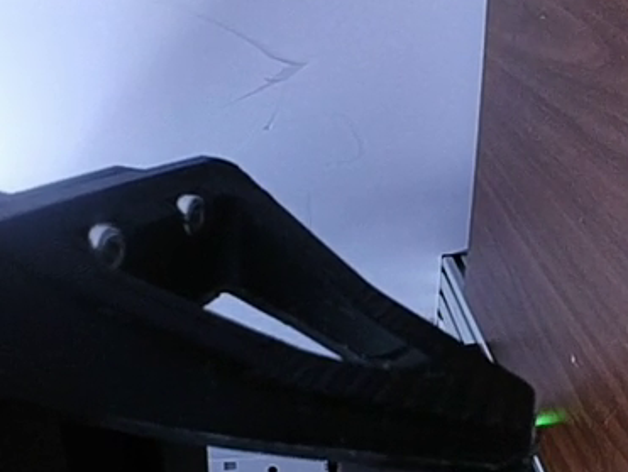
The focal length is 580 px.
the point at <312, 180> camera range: 53.7 cm.
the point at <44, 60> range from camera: 45.8 cm.
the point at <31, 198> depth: 7.5 cm.
